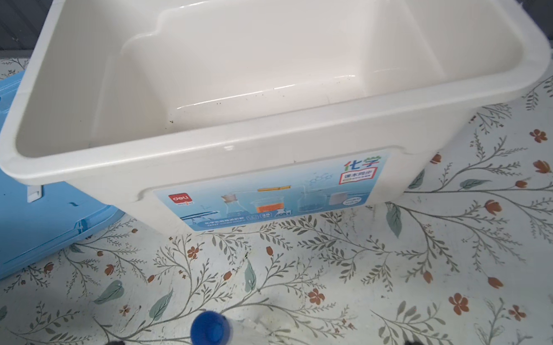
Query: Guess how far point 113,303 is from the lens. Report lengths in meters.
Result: 0.281 meters
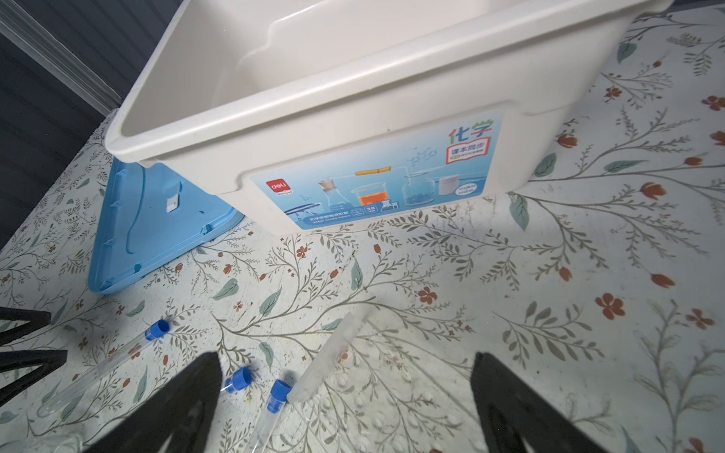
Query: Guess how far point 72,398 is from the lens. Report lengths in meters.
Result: 0.280 meters
